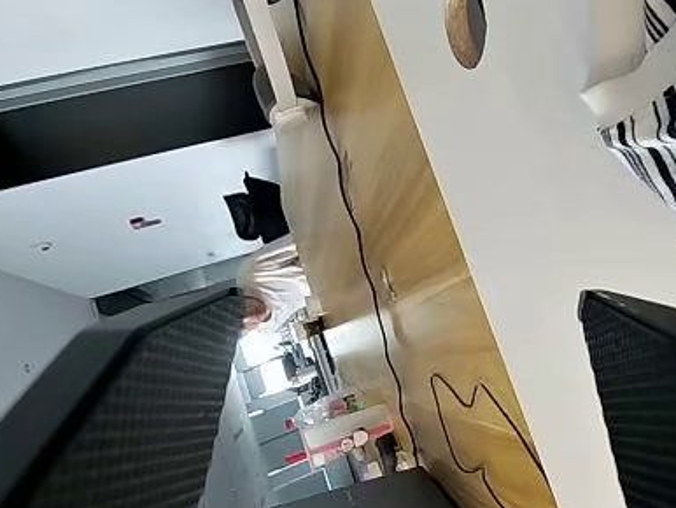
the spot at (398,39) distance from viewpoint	390mm.
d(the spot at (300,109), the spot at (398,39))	361mm.
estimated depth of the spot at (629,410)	77mm.
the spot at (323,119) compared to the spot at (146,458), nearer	The spot at (146,458).
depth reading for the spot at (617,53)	172mm.
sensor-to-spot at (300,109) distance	737mm.
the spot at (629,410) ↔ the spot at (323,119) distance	719mm.
